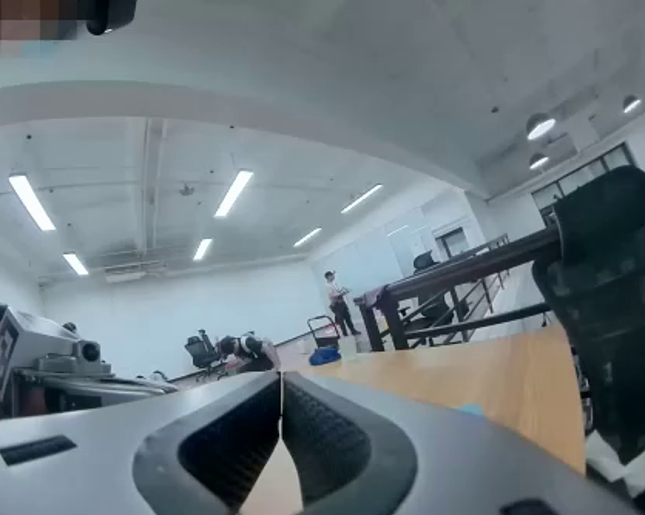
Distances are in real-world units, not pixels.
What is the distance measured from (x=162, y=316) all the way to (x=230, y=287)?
2.11 m

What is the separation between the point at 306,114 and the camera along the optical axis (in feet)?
4.57

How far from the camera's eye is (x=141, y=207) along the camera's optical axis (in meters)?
3.27

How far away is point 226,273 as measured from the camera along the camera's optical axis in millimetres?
6534

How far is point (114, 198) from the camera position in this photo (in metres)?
2.81

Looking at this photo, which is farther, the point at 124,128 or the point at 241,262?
the point at 241,262

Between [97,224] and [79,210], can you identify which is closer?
[79,210]

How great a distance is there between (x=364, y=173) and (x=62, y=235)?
6.74 metres

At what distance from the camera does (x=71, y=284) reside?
3.76 metres

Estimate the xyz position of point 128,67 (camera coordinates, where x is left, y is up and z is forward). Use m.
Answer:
(0.957, 1.031, 0.750)

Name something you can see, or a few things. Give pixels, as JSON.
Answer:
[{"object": "worktop", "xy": [505, 389]}]

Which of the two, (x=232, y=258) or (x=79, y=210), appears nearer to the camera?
(x=79, y=210)

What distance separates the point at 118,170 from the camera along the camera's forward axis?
2.39 metres

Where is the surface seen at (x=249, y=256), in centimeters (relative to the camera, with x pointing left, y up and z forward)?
(221.0, 2.8, 680.1)

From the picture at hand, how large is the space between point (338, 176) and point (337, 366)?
499.3 centimetres

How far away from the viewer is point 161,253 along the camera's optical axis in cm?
510.9

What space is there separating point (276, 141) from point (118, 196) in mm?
2795

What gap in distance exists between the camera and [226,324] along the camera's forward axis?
5967 millimetres
